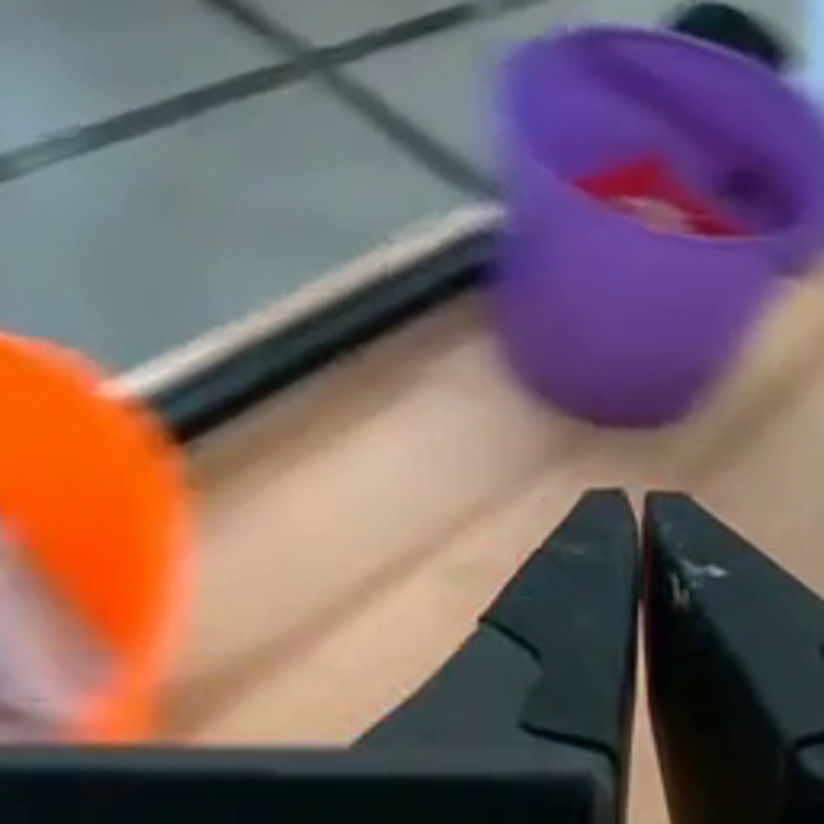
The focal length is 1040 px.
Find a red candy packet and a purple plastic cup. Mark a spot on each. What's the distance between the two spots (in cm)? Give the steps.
Red candy packet: pixel (639, 184), depth ≈ 48.4 cm
Purple plastic cup: pixel (630, 296), depth ≈ 37.6 cm
Difference across the image ≈ 6.1 cm
Depth difference = 48.4 - 37.6 = 10.8 cm
Distance = sqrt(difference across the image^2 + depth difference^2) = sqrt(6.1^2 + 10.8^2) = 12.4 cm
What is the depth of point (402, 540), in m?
0.382
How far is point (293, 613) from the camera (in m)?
0.353
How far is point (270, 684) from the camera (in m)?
0.334
